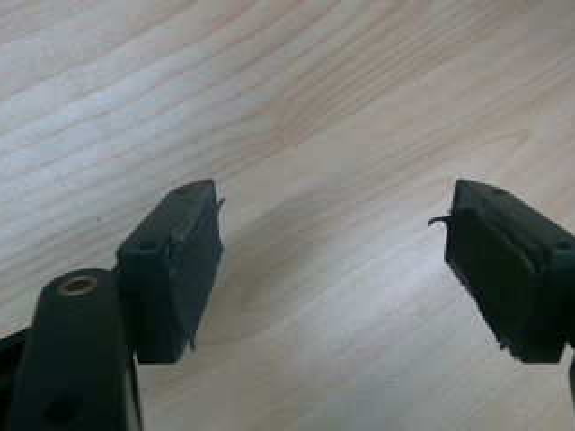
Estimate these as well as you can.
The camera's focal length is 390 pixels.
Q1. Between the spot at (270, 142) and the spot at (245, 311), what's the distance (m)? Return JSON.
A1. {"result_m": 0.068}

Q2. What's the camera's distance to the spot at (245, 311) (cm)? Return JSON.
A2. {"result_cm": 15.0}

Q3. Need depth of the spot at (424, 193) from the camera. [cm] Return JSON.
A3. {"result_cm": 16.8}

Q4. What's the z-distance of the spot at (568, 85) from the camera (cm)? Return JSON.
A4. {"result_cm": 18.8}

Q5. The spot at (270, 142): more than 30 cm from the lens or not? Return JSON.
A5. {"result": false}

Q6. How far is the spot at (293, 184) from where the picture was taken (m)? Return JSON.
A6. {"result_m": 0.159}

